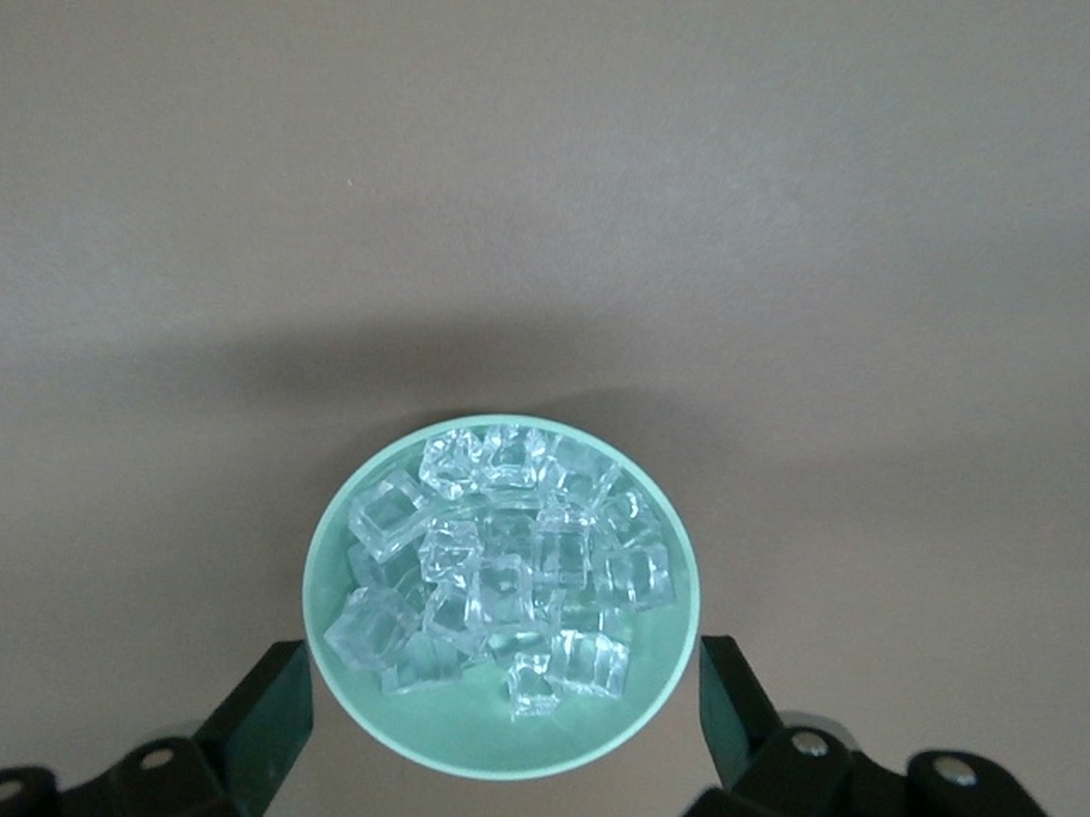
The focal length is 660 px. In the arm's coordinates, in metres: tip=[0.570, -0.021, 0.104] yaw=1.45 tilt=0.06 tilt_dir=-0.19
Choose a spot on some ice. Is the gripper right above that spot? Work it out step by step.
Ice: pixel (504, 571)
Going straight down, the gripper lands at: (517, 539)
Error right in the picture ≈ -0.005 m
Error up in the picture ≈ -0.012 m
Picture right, in the arm's axes = (cos(yaw), sin(yaw)) = (cos(1.45), sin(1.45)) = (0.121, 0.993)
Picture up, in the arm's axes = (-sin(yaw), cos(yaw)) = (-0.993, 0.121)
Move = error right × picture right + error up × picture up = -0.005 × (0.121, 0.993) + (-0.012) × (-0.993, 0.121) = (0.011, -0.006) m
Target = tip + move = (0.570, -0.021) + (0.011, -0.006) = (0.581, -0.027) m
Length of the move = √(0.011² + (-0.006)²) = 0.013 m
Lined up (within 0.02 m)? 0.013 < 0.02, so yes
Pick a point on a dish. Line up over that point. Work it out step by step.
Dish: pixel (494, 744)
Going straight down, the gripper lands at: (517, 539)
Error right in the picture ≈ -0.010 m
Error up in the picture ≈ -0.079 m
Picture right, in the arm's axes = (cos(yaw), sin(yaw)) = (cos(1.45), sin(1.45)) = (0.121, 0.993)
Picture up, in the arm's axes = (-sin(yaw), cos(yaw)) = (-0.993, 0.121)
Move = error right × picture right + error up × picture up = -0.010 × (0.121, 0.993) + (-0.079) × (-0.993, 0.121) = (0.077, -0.019) m
Target = tip + move = (0.570, -0.021) + (0.077, -0.019) = (0.647, -0.040) m
Length of the move = √(0.077² + (-0.019)²) = 0.079 m
Lined up before moving (within 0.02 m)? 0.079 ≥ 0.02, so no
